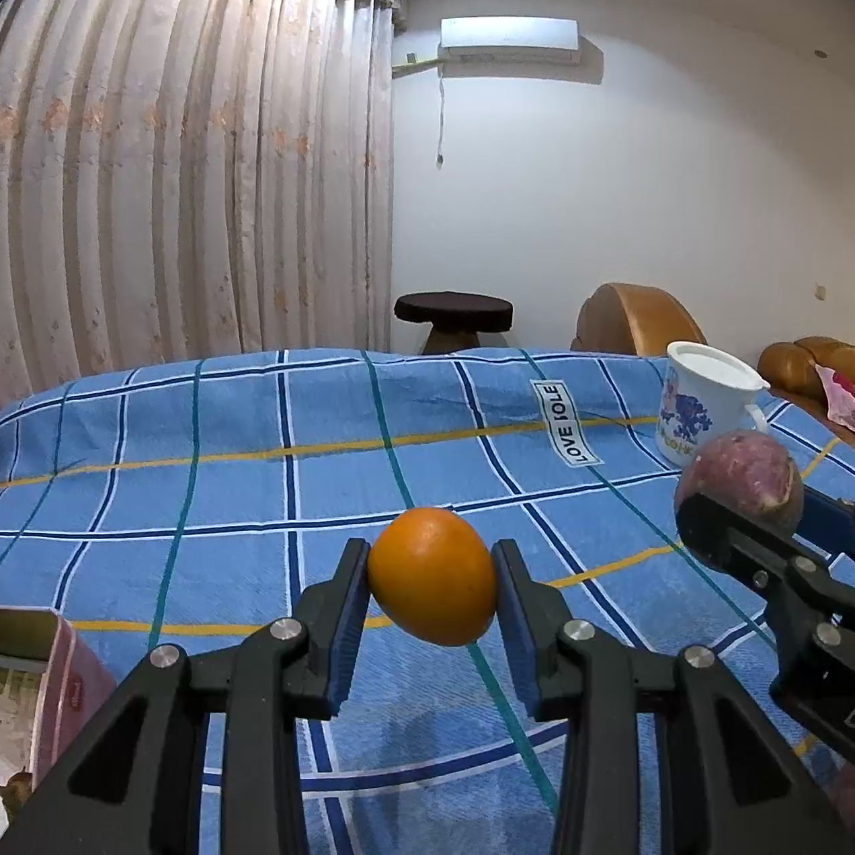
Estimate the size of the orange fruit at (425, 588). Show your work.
Real size ≈ 3.3 cm
Edge pixels: (393, 621), (478, 536)
Size in the image = √((478 - 393)² + (621 - 536)²) = 120 px
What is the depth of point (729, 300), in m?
1.963
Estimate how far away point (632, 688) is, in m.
0.058
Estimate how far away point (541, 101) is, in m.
1.733
